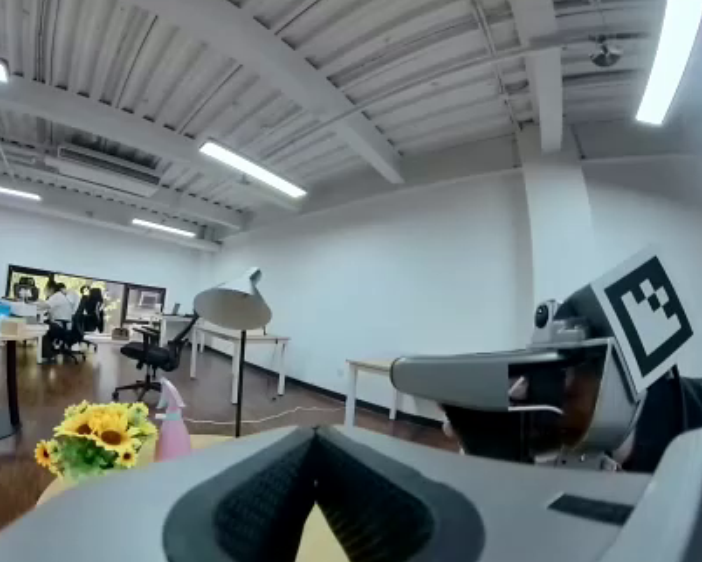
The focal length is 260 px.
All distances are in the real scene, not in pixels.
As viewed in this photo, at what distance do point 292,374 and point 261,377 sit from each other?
63.1cm

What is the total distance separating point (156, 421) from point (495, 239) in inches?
170.49

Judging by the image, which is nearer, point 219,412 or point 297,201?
point 219,412

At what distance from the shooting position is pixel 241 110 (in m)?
2.818

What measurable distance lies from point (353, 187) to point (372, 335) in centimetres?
242.8

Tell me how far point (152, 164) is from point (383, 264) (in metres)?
4.376

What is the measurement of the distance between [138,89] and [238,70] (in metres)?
1.311

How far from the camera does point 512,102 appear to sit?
8.343 feet

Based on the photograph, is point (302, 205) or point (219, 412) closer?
point (219, 412)

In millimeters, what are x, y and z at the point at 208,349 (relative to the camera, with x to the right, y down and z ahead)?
(-3556, 1739, 5909)

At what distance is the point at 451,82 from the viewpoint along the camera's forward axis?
95.62 inches

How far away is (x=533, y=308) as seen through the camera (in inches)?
109.36

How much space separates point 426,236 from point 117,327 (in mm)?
7313

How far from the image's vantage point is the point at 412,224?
3708mm

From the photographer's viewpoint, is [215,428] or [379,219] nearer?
[215,428]

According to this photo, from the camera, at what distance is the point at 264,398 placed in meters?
3.414

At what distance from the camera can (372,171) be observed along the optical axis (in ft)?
13.601

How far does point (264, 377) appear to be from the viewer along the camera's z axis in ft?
14.729

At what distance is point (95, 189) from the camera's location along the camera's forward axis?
3.980 metres

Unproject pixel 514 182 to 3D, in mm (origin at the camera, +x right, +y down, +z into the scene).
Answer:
(2085, -1251, 3052)

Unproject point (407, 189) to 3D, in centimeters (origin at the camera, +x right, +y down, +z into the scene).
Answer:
(84.0, -133.7, 376.9)
